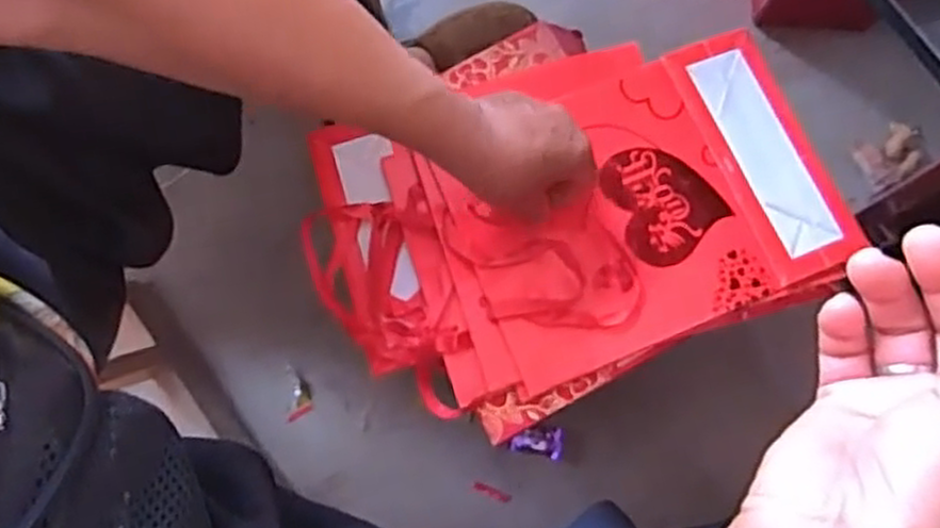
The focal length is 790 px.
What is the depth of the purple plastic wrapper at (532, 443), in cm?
74.0
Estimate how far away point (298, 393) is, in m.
0.750
